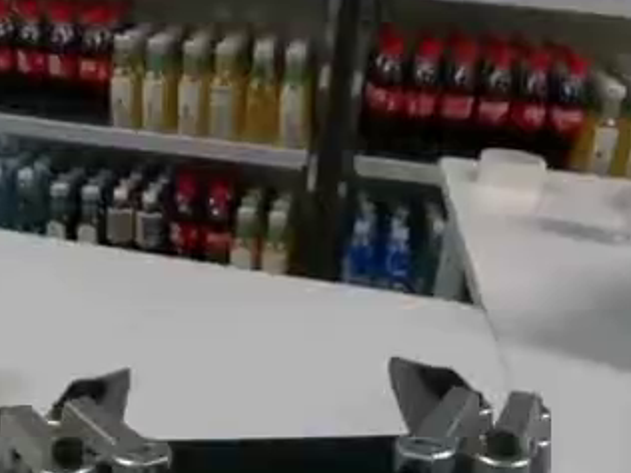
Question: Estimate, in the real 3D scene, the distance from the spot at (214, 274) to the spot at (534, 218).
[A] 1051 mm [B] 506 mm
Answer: [B]

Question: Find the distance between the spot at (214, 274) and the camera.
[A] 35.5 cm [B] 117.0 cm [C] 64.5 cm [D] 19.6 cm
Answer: [C]

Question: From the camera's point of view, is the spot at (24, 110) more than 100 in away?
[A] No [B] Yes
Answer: [A]

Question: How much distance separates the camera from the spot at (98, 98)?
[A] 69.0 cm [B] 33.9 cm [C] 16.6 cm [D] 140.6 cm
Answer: [D]

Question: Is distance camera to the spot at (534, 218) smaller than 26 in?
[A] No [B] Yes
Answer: [A]

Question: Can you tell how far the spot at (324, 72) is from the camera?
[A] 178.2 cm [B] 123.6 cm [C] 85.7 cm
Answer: [B]

